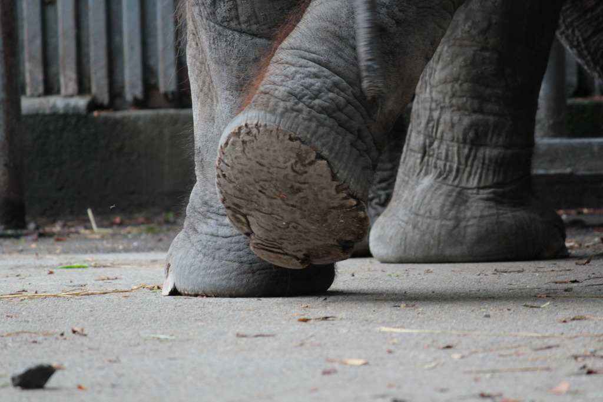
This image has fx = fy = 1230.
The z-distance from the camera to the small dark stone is 2.01 m.
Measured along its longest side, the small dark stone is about 0.08 m.
